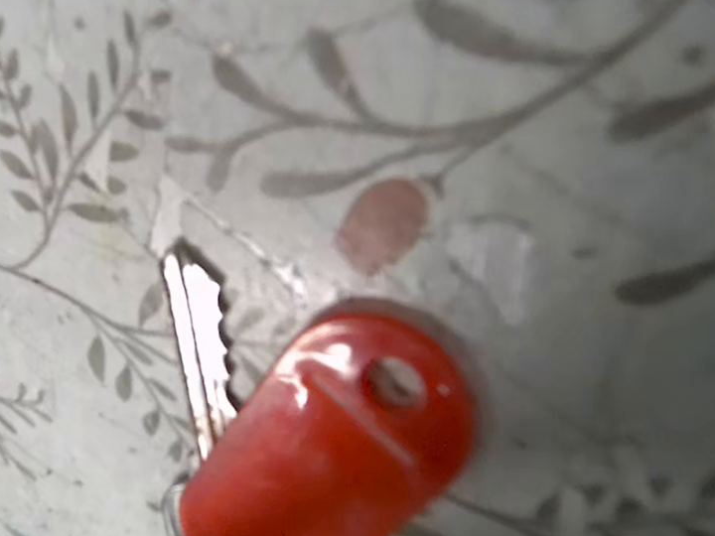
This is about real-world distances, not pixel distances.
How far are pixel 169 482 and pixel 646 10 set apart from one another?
78mm

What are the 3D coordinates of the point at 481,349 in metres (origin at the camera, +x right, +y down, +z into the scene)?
(0.011, 0.008, 0.071)

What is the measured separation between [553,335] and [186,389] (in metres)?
0.05

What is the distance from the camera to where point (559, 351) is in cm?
6.8

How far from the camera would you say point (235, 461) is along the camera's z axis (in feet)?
0.26

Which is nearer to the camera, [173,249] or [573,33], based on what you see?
[573,33]

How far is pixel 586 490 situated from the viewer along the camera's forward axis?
0.237 feet

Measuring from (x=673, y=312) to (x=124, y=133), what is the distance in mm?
57

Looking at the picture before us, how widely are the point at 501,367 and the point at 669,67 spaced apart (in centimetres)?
2.8

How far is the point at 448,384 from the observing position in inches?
2.80

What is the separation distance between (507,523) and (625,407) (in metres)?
0.02

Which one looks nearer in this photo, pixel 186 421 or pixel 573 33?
pixel 573 33

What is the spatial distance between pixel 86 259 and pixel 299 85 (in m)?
0.04

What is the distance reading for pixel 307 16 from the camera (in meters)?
0.06

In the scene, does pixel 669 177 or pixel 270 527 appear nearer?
pixel 669 177

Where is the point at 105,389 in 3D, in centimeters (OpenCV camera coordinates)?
(-3.8, 1.7, 9.3)

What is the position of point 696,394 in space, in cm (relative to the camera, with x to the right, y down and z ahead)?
(2.8, 1.0, 6.5)

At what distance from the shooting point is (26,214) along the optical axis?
86 mm

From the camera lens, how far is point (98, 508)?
10.5 cm

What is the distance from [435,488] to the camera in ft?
0.25

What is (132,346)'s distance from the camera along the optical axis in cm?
8.8
